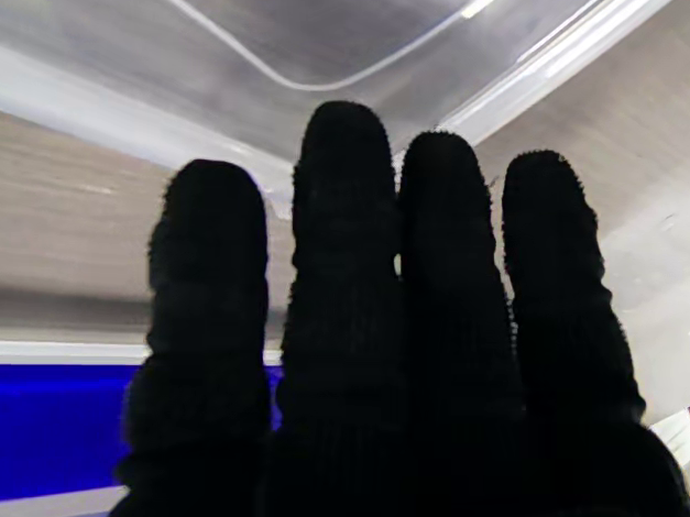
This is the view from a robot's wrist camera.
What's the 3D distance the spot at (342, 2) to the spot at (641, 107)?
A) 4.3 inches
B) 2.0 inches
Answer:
A
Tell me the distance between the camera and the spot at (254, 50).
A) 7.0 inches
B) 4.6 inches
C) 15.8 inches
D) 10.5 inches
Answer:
B
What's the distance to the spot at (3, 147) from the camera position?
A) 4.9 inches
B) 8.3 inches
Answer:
A
